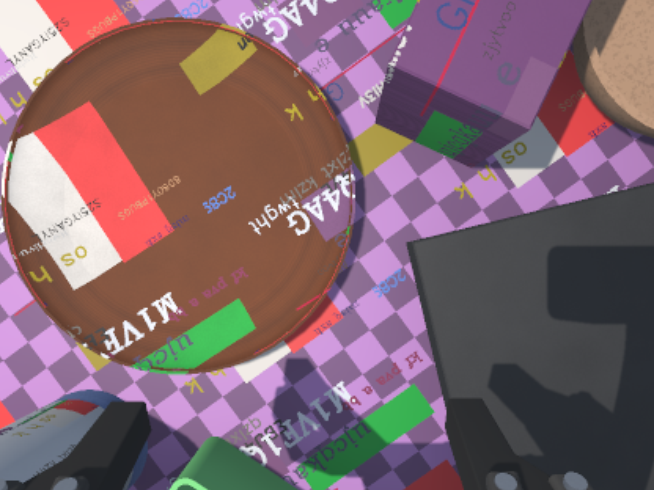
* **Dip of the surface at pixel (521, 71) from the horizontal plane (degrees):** 0 deg
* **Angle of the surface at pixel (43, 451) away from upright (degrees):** 0 deg
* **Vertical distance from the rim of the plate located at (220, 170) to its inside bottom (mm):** 9mm
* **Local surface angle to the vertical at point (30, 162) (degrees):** 67 deg
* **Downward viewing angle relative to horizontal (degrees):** 87 deg
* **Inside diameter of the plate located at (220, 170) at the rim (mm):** 160mm
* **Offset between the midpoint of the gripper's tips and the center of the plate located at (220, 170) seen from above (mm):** 95mm
